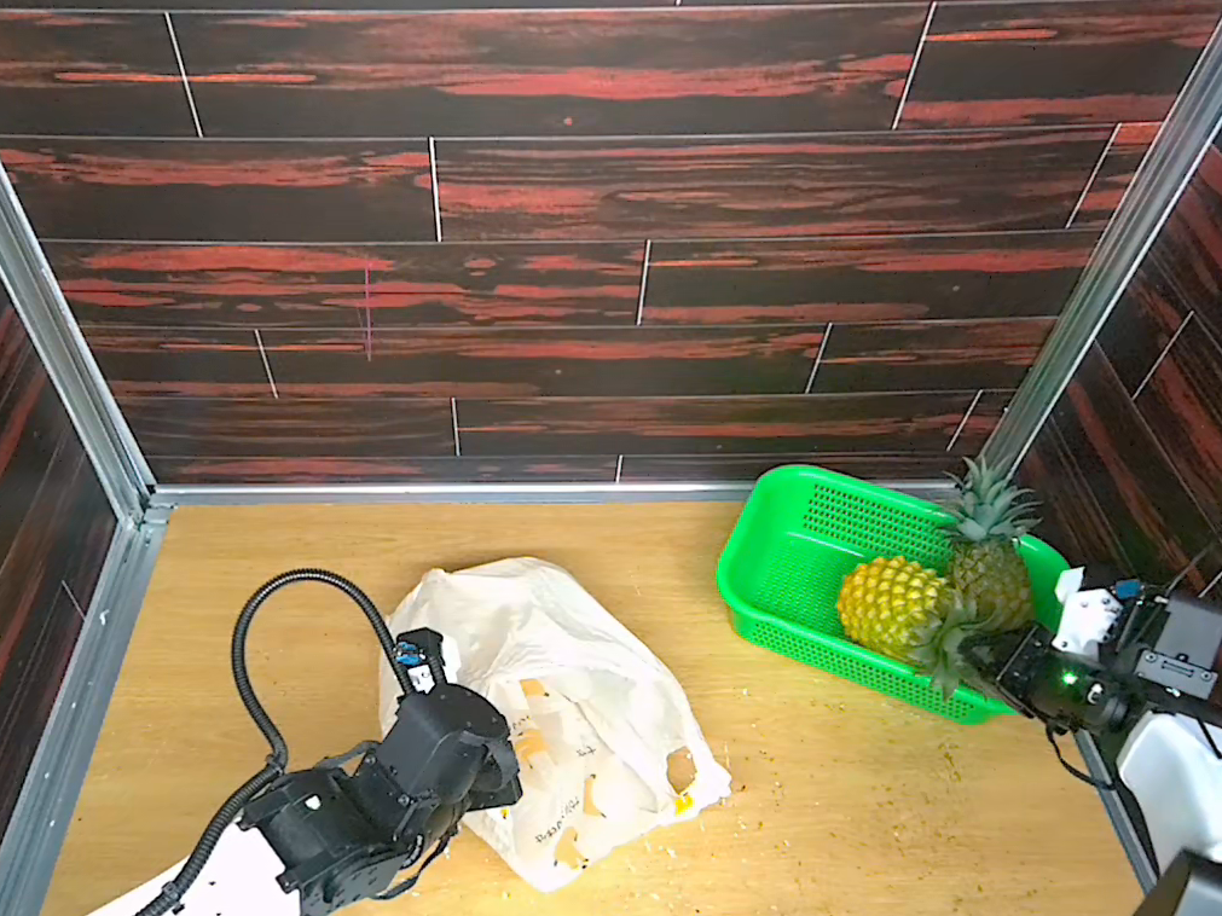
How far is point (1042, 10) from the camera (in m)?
0.79
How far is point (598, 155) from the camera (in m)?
0.89
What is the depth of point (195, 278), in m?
1.00
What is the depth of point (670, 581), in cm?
114.0
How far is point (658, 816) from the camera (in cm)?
90.3
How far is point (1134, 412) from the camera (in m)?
0.96
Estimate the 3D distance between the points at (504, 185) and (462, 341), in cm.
19.9
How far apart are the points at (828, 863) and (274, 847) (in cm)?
61.6
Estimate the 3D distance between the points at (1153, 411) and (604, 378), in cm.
59.3
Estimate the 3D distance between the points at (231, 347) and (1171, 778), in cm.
99.6
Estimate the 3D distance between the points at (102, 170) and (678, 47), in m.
0.58
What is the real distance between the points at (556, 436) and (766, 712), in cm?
45.0
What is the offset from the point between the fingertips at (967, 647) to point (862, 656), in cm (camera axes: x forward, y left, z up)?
8.0, 7.2, -1.6
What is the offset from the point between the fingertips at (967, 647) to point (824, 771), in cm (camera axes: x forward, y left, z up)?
9.6, 10.7, -14.3
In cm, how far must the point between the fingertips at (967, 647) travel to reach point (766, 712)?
23.1
